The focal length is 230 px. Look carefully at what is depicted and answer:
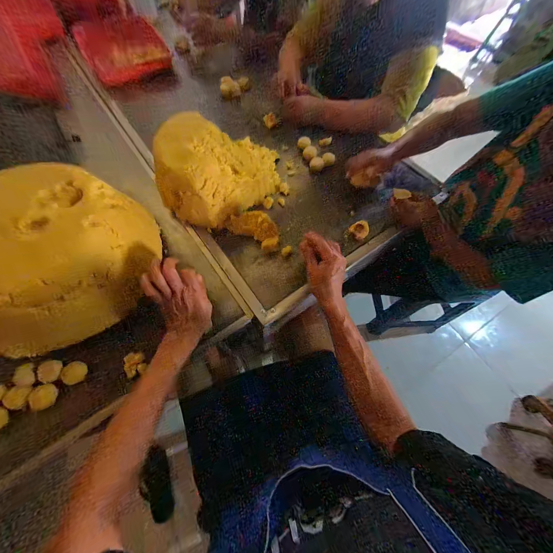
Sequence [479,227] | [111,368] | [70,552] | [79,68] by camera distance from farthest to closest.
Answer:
[79,68], [479,227], [111,368], [70,552]

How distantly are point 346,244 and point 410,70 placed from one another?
515mm

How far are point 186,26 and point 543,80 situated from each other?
1.038m

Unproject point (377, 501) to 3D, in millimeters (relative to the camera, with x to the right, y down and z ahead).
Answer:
(145, 323, 336)

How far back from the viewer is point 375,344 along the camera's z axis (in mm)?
1260

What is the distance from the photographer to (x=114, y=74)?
0.809 metres

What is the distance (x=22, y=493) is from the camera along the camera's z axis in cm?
22.6

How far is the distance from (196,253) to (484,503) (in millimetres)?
602

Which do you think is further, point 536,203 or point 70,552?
point 536,203

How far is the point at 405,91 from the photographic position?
64.7cm

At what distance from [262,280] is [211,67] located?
3.123 feet

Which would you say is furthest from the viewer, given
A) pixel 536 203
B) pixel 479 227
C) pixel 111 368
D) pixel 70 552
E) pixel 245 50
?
pixel 245 50

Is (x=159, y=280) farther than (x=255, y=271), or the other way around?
(x=255, y=271)

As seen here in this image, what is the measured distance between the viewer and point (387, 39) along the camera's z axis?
0.628 metres

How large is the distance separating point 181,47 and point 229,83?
0.293 metres

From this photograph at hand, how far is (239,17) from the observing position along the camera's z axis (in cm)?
85.4

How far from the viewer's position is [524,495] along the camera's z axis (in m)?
0.280

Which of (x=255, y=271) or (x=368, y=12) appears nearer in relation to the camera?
(x=255, y=271)

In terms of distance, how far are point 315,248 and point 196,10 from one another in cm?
99.2

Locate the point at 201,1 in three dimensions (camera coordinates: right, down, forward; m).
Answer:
(-0.256, -0.938, 0.801)

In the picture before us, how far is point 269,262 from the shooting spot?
510mm

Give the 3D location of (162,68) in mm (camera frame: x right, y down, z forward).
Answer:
(-419, -761, 858)

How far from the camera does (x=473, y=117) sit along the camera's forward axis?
56.7cm
